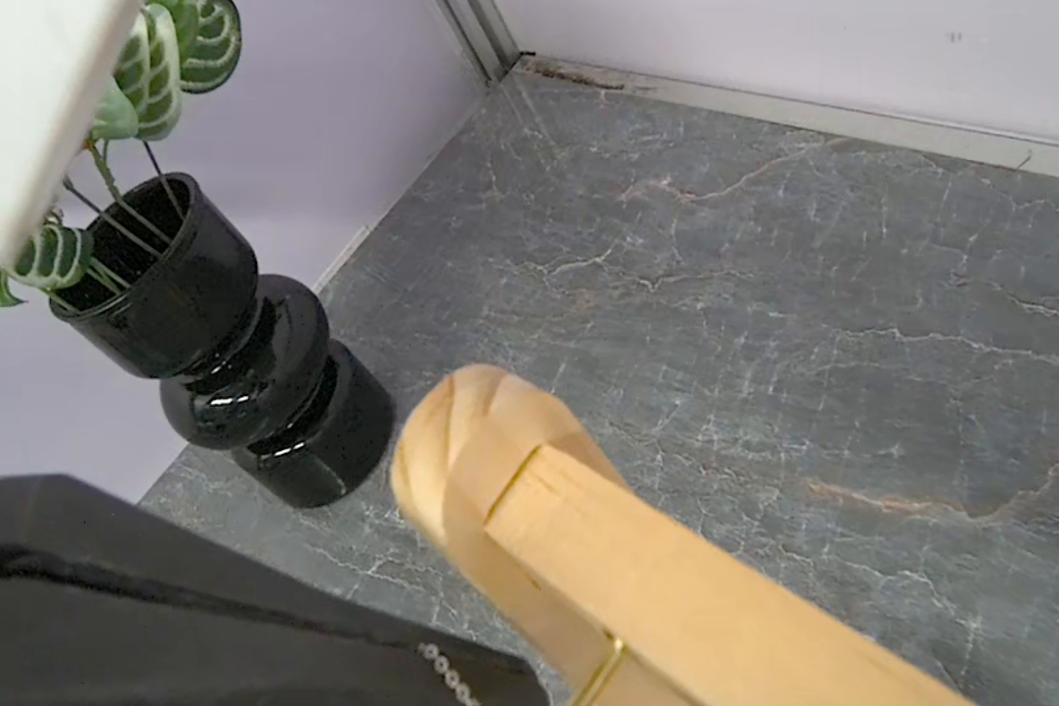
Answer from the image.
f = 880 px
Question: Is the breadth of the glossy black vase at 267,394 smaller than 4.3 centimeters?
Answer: no

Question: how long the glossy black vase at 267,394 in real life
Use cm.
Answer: ~19.6 centimeters

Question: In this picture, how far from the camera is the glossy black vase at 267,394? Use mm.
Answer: ~471 millimeters

